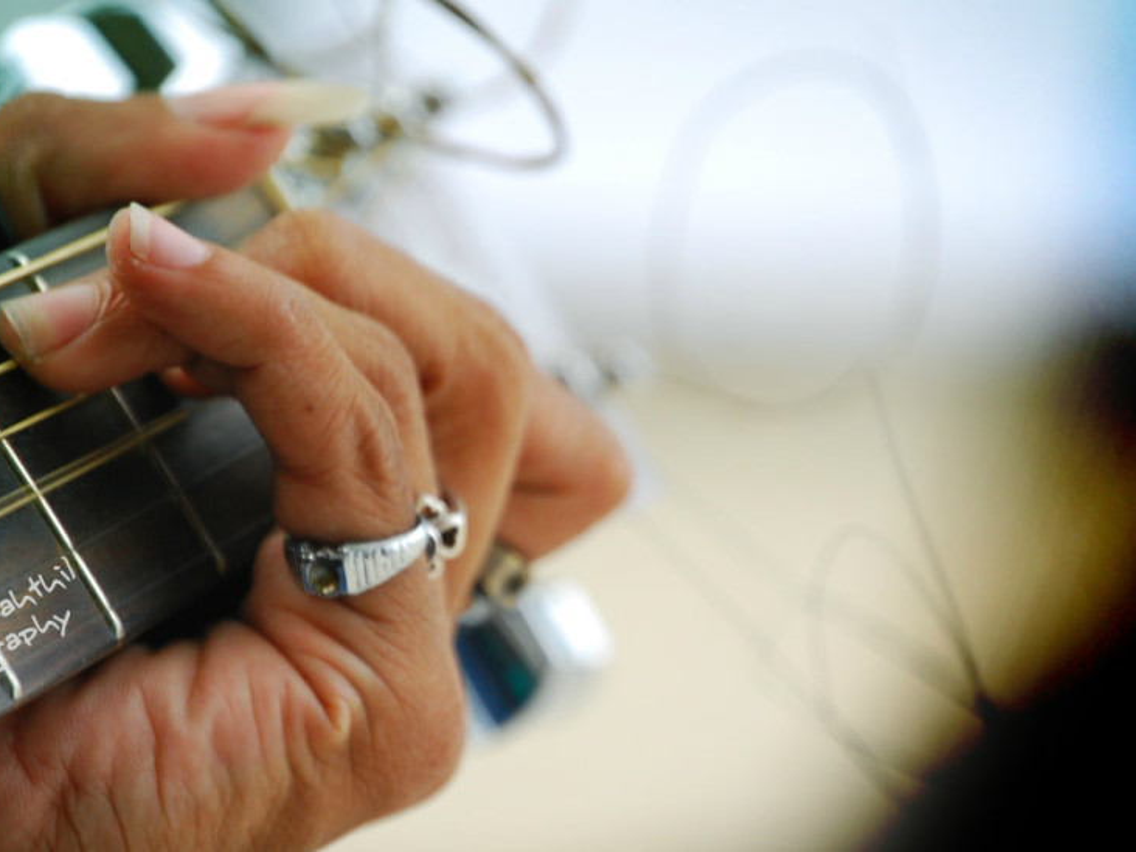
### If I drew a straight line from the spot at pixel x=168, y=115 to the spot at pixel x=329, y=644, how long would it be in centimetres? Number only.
7.7

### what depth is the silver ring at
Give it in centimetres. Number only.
16.4

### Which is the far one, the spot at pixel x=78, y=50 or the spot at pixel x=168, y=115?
spot at pixel x=78, y=50

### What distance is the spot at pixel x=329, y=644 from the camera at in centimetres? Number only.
17.6

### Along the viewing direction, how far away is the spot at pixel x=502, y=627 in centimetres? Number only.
25.7

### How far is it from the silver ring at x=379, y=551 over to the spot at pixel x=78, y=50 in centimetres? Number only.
10.3

